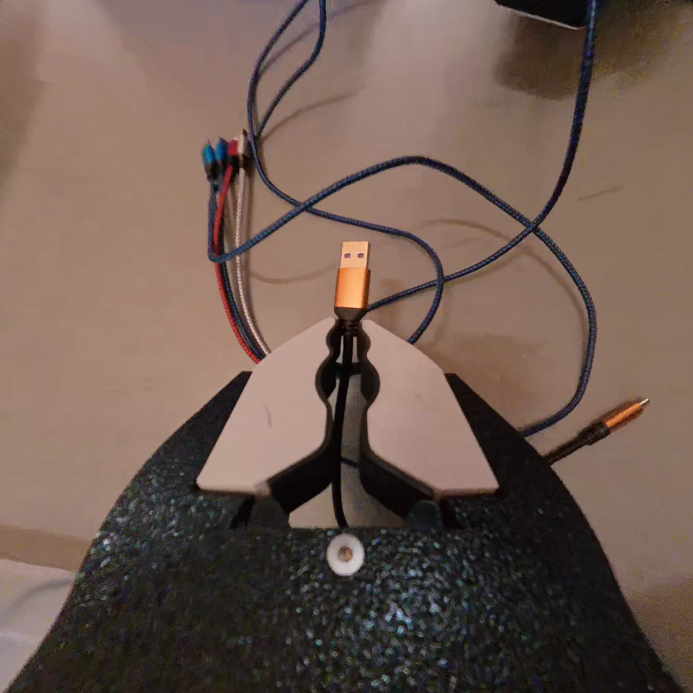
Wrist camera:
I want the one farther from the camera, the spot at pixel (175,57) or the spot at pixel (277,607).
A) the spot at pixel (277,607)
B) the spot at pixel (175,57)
B)
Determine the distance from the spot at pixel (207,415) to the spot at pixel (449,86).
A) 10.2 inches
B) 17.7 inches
A)
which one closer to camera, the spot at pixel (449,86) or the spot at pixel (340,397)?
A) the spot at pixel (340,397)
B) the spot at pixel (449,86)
A)
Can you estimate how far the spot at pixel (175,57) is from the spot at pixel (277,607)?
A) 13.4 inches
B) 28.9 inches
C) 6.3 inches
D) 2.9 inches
A)
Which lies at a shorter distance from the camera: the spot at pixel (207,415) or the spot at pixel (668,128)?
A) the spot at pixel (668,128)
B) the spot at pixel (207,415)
B)
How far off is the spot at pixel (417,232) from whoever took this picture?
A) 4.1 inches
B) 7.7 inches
B)
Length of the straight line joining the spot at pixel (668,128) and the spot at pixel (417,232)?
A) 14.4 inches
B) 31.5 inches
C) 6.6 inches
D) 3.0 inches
C)
